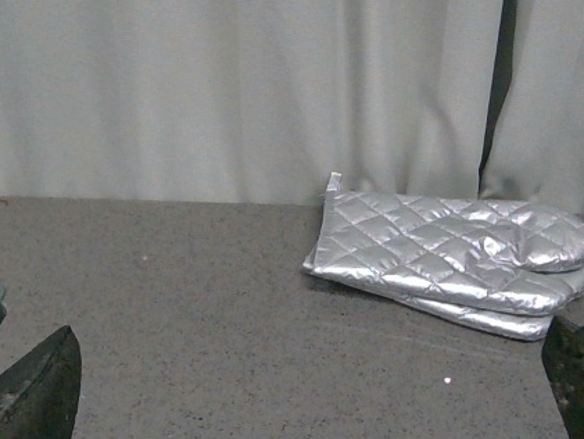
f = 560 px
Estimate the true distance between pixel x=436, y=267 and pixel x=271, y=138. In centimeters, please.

22.1

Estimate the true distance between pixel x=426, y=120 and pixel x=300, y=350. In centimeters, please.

28.6

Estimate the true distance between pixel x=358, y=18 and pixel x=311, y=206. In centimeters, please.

20.5

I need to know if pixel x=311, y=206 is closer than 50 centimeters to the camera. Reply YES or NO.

NO

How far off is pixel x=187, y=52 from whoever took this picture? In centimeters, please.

54.5

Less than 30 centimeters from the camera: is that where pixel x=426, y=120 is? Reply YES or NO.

NO

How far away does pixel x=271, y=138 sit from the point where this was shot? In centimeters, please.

59.5

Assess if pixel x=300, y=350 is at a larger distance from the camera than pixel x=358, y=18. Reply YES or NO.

NO

